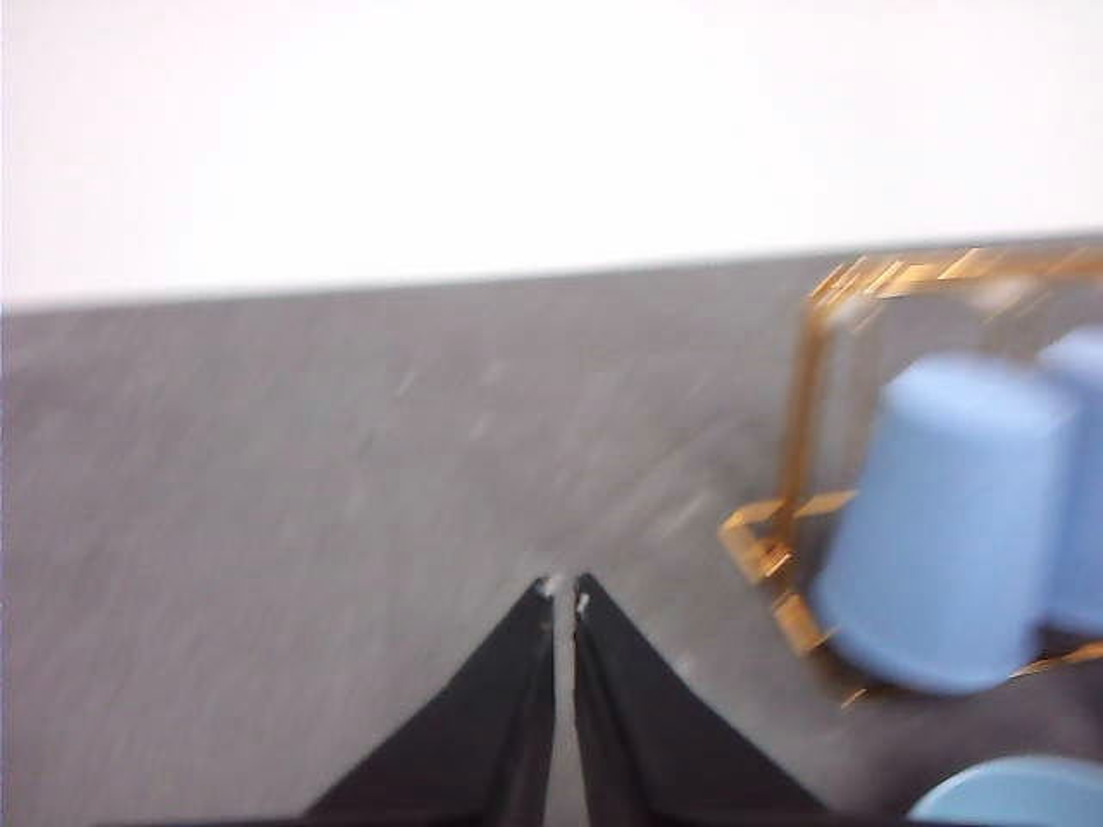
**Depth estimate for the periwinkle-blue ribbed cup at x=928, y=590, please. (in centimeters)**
28 cm

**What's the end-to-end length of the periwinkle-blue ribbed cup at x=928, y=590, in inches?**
5 in

